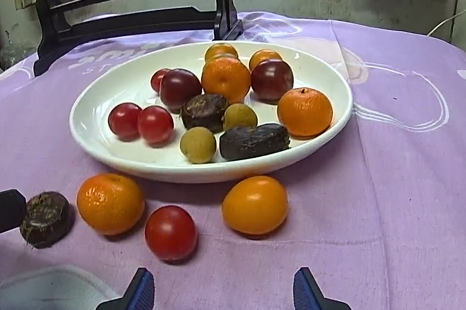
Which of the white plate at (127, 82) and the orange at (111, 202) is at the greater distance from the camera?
the white plate
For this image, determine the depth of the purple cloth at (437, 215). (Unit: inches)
about 7.0 in
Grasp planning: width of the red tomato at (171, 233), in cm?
about 2.9 cm
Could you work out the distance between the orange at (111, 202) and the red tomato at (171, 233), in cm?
about 4.2 cm
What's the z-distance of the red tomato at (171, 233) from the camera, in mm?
about 165 mm
